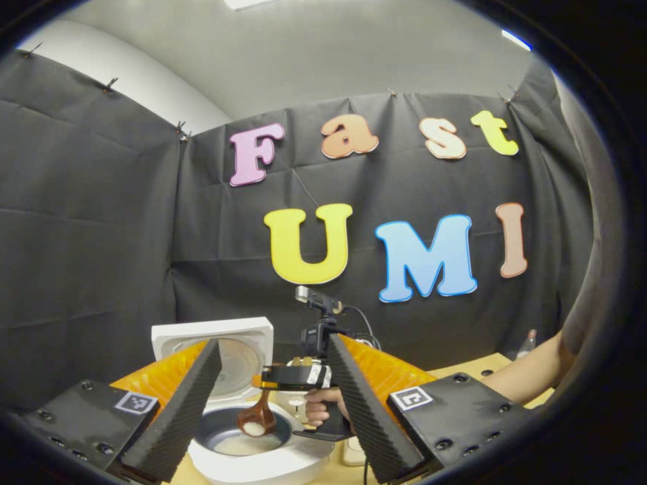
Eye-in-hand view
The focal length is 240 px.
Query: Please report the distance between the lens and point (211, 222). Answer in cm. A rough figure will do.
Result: ~98 cm
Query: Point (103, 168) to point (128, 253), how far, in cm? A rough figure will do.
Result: ~43 cm
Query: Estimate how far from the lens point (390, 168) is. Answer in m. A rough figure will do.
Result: ~0.87 m
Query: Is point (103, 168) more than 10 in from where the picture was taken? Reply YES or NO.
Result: YES
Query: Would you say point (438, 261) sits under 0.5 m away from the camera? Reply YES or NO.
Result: NO
